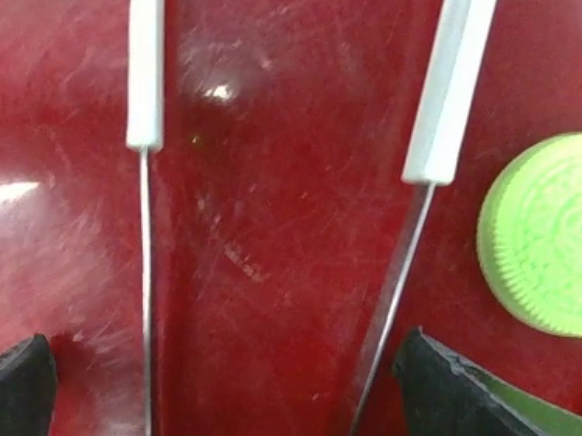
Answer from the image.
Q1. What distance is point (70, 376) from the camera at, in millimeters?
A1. Point (70, 376) sits about 148 mm away.

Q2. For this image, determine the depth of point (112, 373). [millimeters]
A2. About 149 mm.

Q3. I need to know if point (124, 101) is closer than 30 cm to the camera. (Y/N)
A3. Y.

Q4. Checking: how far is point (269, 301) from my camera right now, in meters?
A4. 0.152 m.

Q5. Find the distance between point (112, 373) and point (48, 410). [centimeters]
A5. ~1.8 cm

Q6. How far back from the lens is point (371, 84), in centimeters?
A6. 15.5 cm from the camera.

